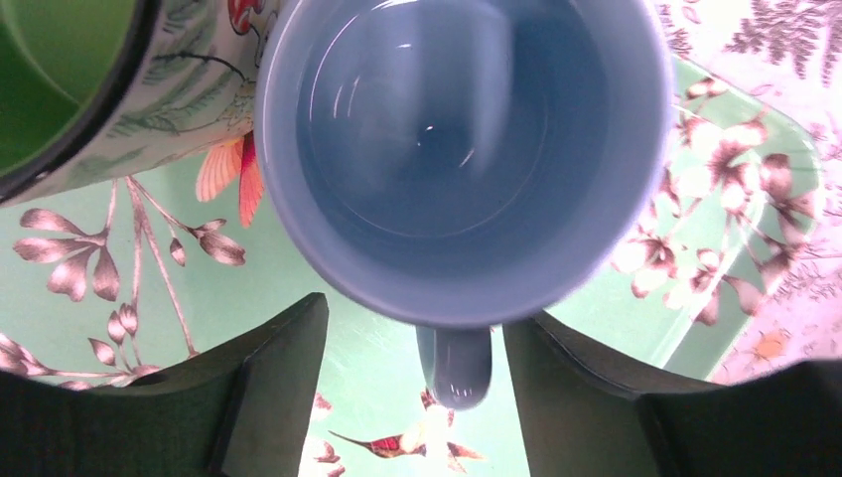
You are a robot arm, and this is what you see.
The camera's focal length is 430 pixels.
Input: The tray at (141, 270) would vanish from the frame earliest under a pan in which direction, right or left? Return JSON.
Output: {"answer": "right"}
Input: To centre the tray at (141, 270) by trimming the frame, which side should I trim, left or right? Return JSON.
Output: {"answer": "right"}
